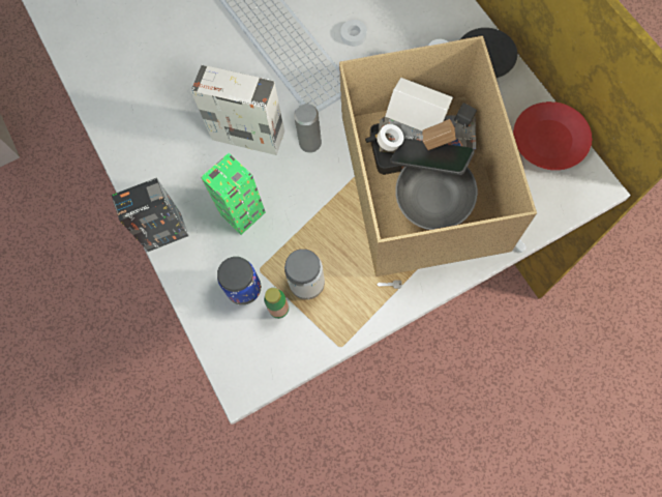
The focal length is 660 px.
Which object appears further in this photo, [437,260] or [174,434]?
[174,434]

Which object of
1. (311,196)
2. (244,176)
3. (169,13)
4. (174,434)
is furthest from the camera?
(174,434)

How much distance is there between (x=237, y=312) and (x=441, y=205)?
48.5cm

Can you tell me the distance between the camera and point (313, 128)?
4.698 feet

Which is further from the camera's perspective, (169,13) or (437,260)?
(169,13)

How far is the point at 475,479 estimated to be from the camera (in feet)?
7.076

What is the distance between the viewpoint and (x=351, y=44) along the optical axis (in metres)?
1.615

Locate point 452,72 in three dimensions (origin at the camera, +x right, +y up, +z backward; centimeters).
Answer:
(26.8, 38.6, -145.5)

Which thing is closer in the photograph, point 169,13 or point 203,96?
point 203,96

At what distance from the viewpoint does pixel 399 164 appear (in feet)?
4.370

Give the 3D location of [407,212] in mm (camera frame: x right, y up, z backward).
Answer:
(154, 72, -1336)

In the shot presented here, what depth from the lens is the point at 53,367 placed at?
233.8cm

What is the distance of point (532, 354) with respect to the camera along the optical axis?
7.490 feet

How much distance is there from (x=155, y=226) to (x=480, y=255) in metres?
0.687

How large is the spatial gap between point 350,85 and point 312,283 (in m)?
0.444

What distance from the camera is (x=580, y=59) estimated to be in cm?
144.5

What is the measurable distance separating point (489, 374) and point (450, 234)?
1.162 meters

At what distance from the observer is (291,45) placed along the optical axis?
1.611m

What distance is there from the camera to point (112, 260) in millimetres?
2462

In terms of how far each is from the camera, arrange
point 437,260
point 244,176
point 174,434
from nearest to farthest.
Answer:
point 244,176, point 437,260, point 174,434

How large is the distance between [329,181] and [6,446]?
1.570m

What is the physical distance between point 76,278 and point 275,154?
4.162ft

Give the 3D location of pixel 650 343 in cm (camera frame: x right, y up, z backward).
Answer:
(110.2, -32.7, -227.9)
